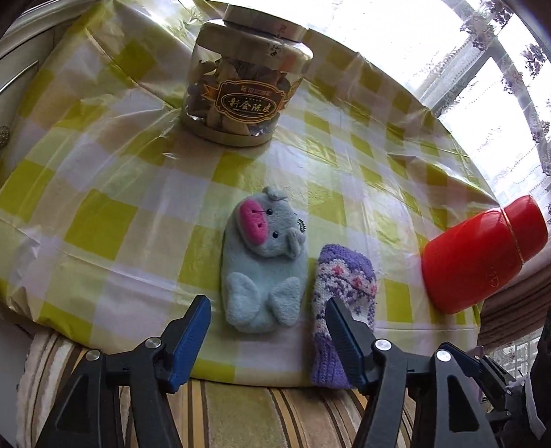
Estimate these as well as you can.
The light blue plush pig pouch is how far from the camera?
roughly 7.2 inches
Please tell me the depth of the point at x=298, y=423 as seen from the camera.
roughly 4.4 inches
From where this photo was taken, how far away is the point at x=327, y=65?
roughly 16.6 inches
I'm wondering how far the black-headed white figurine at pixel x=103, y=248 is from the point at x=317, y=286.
black-headed white figurine not found
